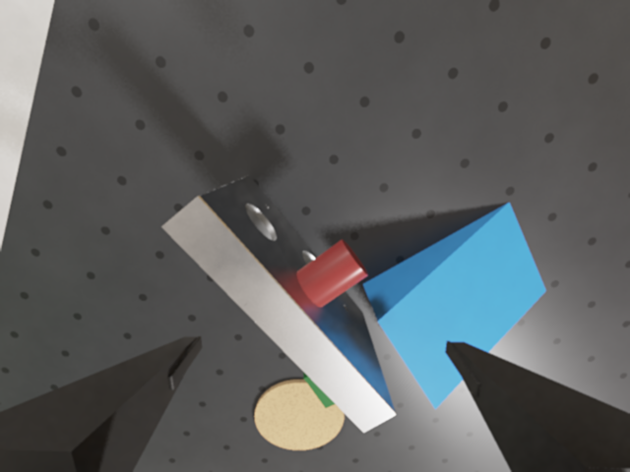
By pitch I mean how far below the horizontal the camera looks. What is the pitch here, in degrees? Roughly 73°
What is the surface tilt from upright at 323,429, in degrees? Roughly 90°
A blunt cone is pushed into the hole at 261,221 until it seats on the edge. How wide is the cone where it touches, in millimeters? Roughly 26 mm
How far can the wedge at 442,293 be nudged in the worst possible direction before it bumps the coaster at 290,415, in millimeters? Roughly 81 mm
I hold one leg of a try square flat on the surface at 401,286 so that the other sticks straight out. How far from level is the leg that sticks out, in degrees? Roughly 0°
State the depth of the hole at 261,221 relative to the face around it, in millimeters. Roughly 4 mm
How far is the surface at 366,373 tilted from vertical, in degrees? Roughly 1°
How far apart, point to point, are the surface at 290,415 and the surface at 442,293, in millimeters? Roughly 192 mm
